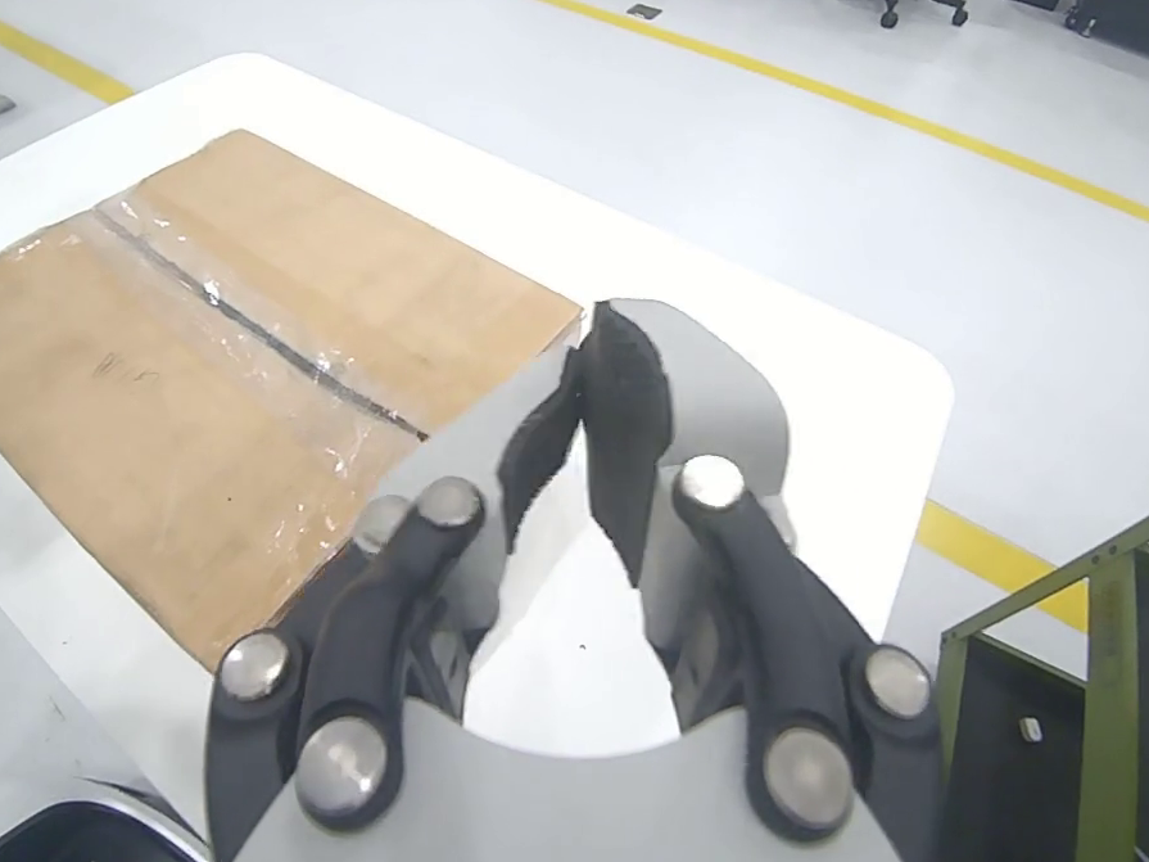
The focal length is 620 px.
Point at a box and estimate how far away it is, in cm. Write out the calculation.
Location: (204, 365)
Edge pixels: (48, 504), (370, 195)
Apparent size = sqrt((370 - 48)^2 + (504 - 195)^2) = 446 px
Physical size ≈ 24.1 cm
Depth = focal length * physical size / apparent size = 620 * 24.1 / 446 = 33.5 cm
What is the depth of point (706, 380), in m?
0.10
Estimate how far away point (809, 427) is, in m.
0.51
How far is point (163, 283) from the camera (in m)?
0.35
